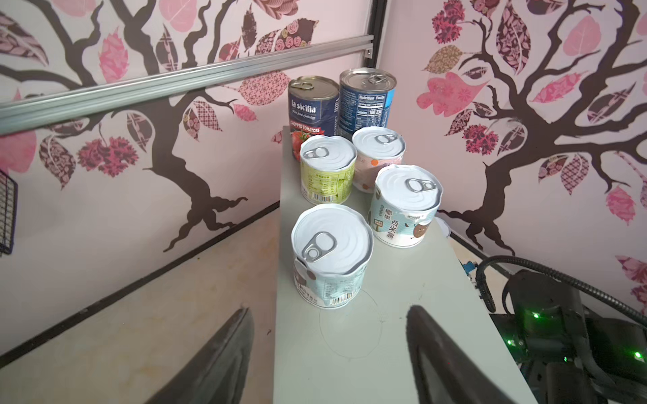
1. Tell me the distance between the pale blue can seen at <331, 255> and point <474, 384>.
About 14.0cm
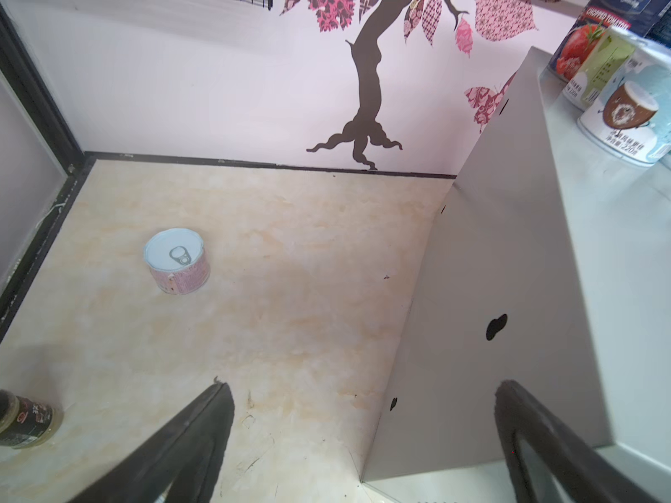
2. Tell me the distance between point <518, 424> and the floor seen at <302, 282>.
About 43.8cm
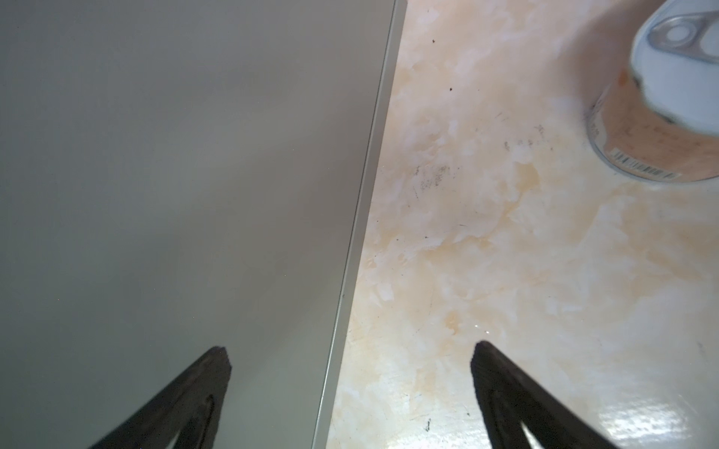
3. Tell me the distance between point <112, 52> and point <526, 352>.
About 24.9cm
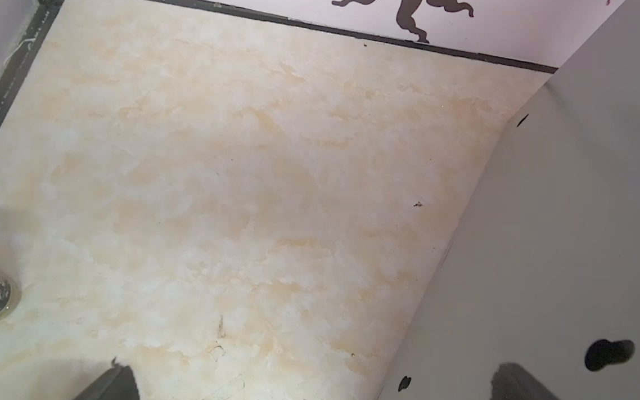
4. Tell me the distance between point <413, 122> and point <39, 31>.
About 56.0cm
